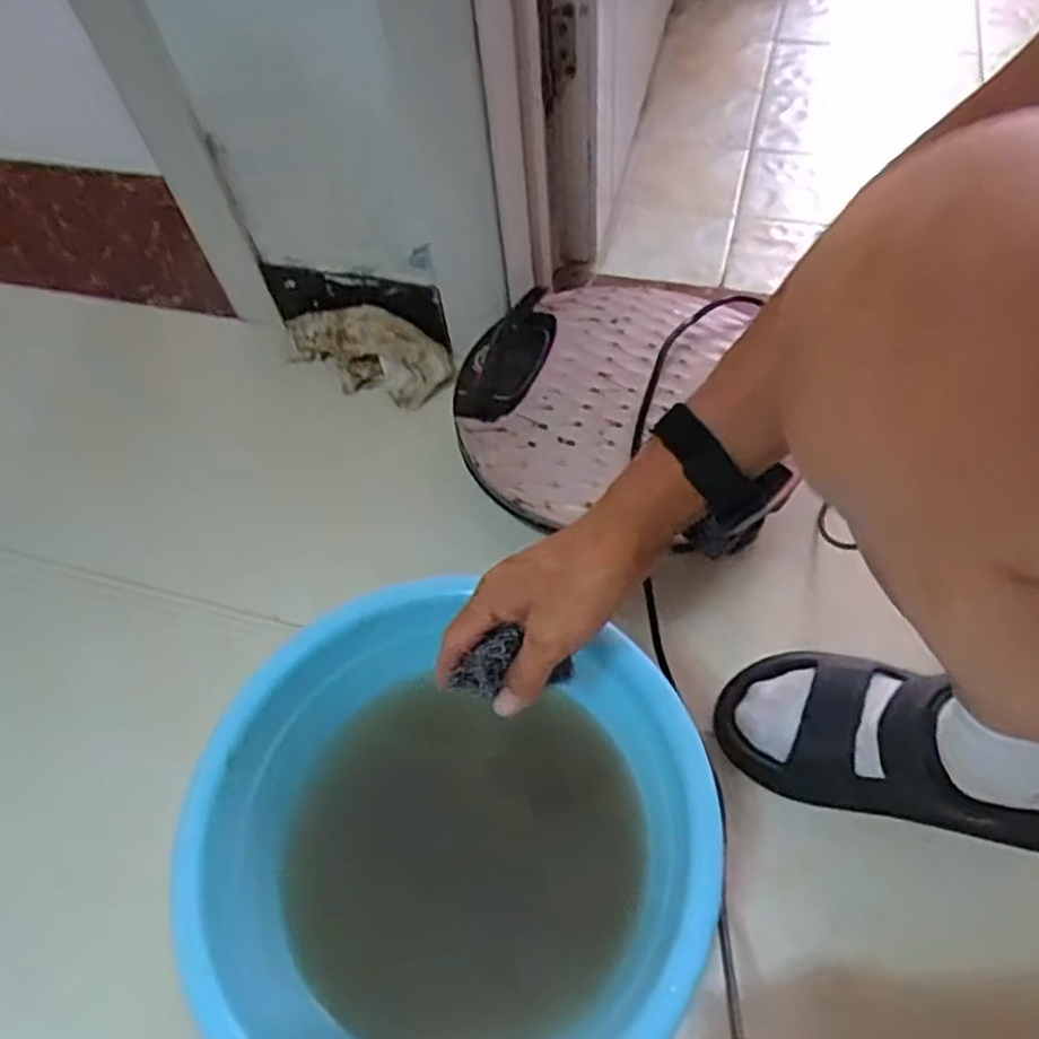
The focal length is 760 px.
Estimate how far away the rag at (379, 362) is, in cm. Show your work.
Edges: (297, 317), (441, 388)
Actual span ~ 17.2 cm
Apparent span = sqrt((441 - 297)**2 + (388 - 317)**2) = 161 px
Depth = focal length * actual span / apparent span = 760 * 17.2 / 161 = 81.2 cm
